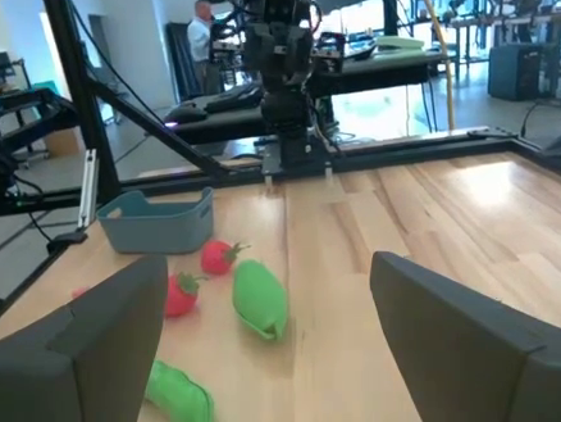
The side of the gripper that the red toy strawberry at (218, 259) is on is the left.
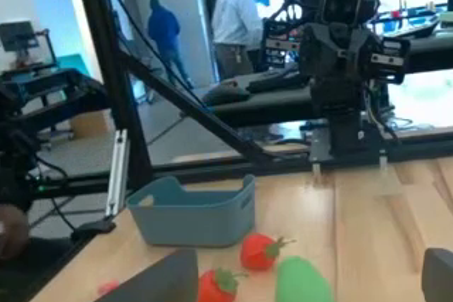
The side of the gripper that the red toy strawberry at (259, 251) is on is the left.
